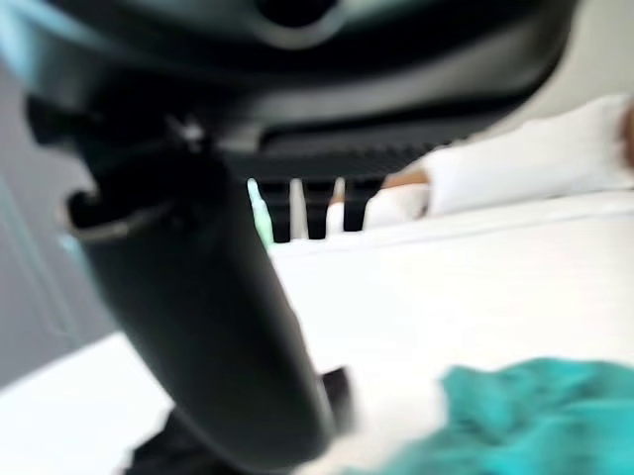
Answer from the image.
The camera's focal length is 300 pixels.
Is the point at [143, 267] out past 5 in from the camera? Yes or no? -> No
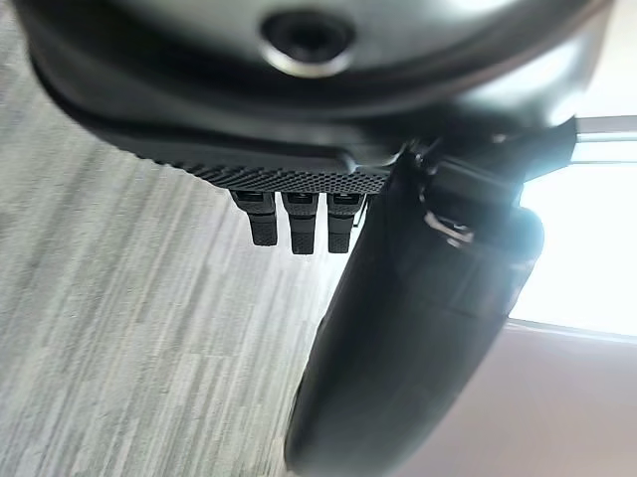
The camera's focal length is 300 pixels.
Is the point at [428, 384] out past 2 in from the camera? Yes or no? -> Yes
